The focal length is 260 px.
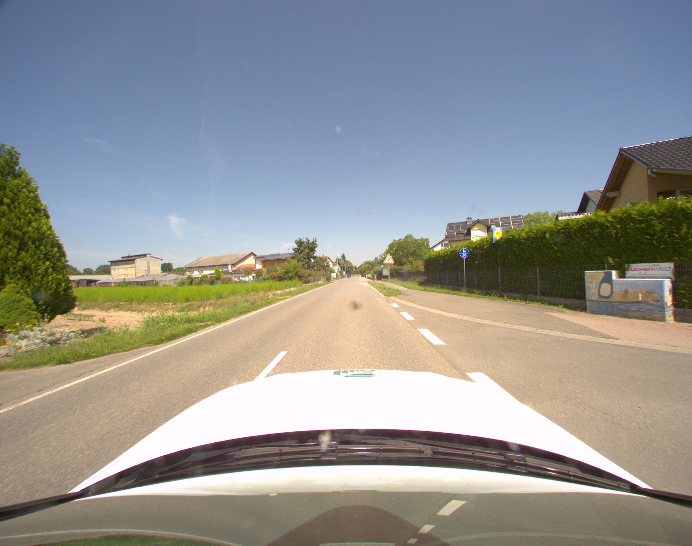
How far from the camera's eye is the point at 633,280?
25.1 feet

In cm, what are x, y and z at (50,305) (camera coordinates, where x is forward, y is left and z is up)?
(791, 916, -104)

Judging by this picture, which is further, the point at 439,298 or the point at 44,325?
the point at 439,298

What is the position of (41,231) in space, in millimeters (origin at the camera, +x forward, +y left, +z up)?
(8005, 9565, 1209)

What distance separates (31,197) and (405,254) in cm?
5138

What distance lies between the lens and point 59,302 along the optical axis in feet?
26.8

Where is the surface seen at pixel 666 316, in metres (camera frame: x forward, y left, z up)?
(7.07, -8.62, -1.22)

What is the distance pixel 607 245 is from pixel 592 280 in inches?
47.1

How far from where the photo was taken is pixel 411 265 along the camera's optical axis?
41919mm

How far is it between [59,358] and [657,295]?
47.4ft

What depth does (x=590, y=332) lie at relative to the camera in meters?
6.20

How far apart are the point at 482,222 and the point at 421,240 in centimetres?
1432

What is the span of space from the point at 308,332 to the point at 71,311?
8580mm

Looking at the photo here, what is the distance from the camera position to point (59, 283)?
26.6 feet

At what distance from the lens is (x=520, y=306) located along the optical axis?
1008cm

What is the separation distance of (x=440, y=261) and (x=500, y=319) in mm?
14884

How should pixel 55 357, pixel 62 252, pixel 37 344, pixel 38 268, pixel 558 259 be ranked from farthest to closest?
pixel 558 259 > pixel 62 252 > pixel 38 268 > pixel 37 344 > pixel 55 357

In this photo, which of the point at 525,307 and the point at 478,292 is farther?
the point at 478,292

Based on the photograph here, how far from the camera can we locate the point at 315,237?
57.4 m

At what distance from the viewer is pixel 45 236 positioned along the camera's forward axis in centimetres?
805

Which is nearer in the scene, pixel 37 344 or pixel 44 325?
pixel 37 344

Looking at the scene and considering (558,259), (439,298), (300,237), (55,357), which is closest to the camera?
(55,357)

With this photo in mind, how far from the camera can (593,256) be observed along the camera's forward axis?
8.91 metres
